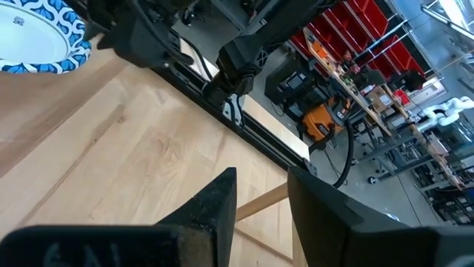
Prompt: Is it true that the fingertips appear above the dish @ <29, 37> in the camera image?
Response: no

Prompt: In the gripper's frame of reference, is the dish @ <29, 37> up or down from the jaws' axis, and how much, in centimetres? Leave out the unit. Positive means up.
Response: 6.7

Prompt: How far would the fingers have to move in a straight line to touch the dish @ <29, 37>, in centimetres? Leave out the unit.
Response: 42.2

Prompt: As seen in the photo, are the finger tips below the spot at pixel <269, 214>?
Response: no

